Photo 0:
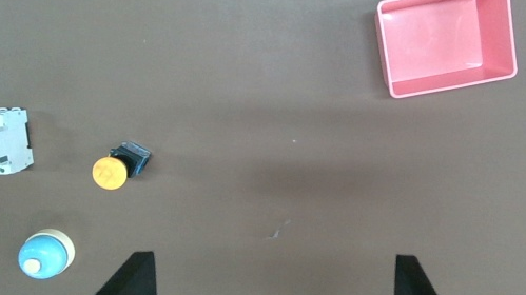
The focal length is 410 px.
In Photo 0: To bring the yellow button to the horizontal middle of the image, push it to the right.
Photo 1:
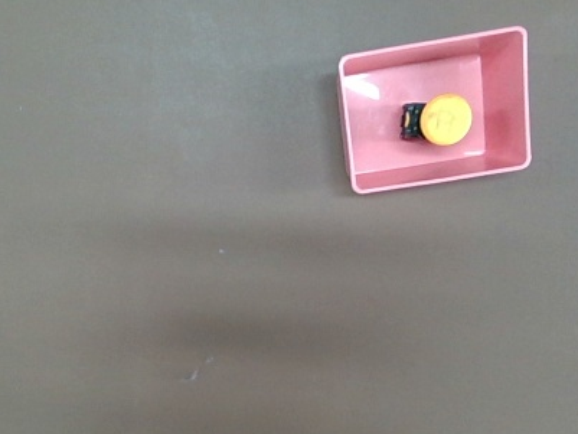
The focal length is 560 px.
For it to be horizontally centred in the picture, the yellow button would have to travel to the left.
